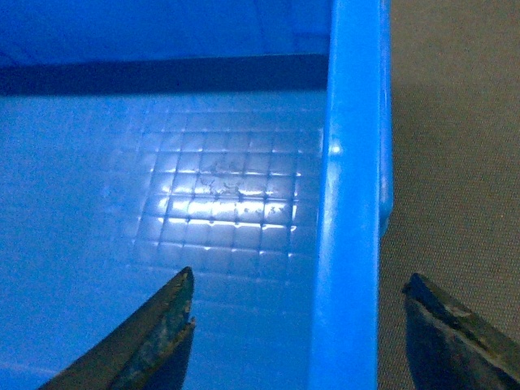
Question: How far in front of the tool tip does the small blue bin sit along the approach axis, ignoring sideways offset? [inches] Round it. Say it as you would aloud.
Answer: seven inches

